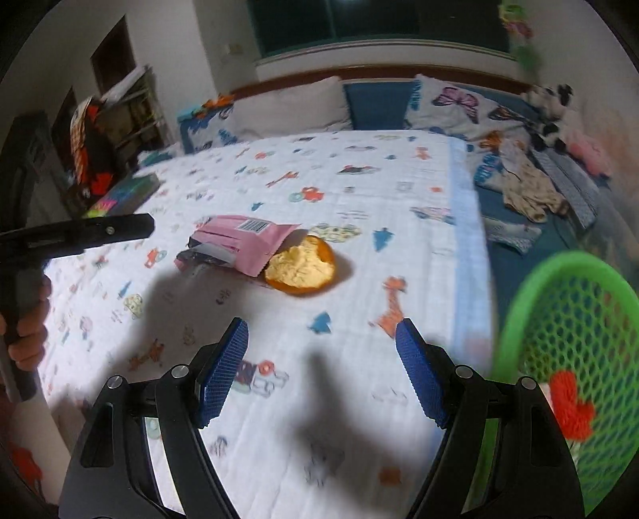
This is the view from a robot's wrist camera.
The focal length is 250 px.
Pixel (374, 295) has a depth from the camera of 181 millimeters.
Pixel (423, 335) and pixel (320, 451) are 99 millimeters apart.
The estimated depth of pixel (328, 147) from the camera is 418 millimeters.
The range from the camera to pixel (320, 451) is 108 millimeters.
The extra depth of pixel (206, 316) over pixel (456, 331) is 49 millimeters.
